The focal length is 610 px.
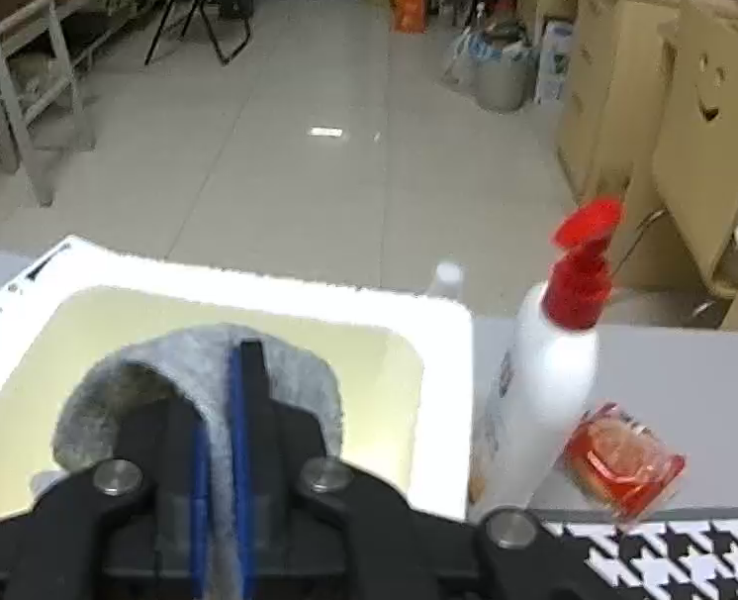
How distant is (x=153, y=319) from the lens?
0.230 meters

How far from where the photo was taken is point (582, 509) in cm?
34.3

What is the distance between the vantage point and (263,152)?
202.9cm

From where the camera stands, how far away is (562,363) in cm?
24.8

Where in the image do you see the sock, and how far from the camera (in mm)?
[207, 379], 100 mm

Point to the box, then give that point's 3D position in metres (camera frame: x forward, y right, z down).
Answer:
(424, 399), at (0.200, 0.019, 0.033)

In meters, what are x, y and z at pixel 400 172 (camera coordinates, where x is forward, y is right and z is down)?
(1.998, 0.109, -0.417)

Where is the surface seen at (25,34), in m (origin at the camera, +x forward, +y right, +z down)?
(1.612, -1.105, -0.862)

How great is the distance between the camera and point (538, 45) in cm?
228.1

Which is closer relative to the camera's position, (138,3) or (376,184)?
(376,184)

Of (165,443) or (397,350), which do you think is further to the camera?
(397,350)

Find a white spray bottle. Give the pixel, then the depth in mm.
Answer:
[543, 379], 253 mm

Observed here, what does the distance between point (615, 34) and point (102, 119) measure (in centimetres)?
188.1

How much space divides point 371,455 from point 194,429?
0.582ft

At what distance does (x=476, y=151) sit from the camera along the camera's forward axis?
2132mm

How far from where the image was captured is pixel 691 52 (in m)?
0.994

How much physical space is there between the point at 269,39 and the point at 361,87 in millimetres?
748

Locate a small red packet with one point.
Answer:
(622,453)

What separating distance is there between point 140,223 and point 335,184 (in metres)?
0.627

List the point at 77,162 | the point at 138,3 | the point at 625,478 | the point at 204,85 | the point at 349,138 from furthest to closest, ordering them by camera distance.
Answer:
the point at 138,3
the point at 204,85
the point at 349,138
the point at 77,162
the point at 625,478

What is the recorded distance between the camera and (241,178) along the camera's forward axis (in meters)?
1.903
